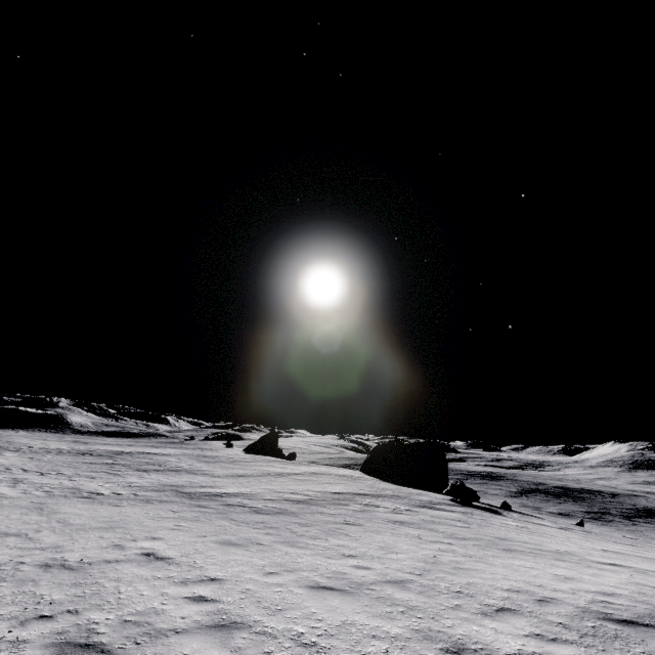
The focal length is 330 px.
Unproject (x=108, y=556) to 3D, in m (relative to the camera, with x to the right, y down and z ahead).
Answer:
(-5.30, 5.55, 7.95)

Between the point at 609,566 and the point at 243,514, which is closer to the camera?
the point at 609,566

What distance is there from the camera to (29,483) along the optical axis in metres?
19.5

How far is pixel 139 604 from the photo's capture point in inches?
217

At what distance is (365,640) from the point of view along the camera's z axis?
191 inches

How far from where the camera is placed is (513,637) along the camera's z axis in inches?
209

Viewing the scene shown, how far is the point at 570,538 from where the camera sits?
52.5 feet

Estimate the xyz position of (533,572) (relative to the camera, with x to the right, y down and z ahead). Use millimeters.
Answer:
(5677, 6748, 9016)

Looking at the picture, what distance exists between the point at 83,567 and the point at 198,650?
15.4 ft

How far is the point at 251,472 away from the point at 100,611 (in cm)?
3130

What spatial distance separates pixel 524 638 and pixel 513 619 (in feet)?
2.36

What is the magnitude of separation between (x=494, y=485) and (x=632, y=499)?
27.9 meters

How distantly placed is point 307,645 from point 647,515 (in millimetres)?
86580

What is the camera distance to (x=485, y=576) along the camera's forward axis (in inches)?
327

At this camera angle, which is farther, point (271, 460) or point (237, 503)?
point (271, 460)

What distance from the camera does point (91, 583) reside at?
6.29 meters

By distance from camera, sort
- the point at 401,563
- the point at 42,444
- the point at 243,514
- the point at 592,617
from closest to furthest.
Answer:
the point at 592,617 < the point at 401,563 < the point at 243,514 < the point at 42,444

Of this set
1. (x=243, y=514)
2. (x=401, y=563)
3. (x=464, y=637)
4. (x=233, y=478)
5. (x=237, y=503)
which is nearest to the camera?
(x=464, y=637)

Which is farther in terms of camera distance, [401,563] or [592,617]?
[401,563]

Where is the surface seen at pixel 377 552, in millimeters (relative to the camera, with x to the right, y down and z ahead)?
(1504, 6806, 9922)

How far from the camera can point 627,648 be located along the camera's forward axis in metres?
5.26

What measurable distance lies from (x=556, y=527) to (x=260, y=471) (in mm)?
26899

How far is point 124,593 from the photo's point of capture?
5938 millimetres
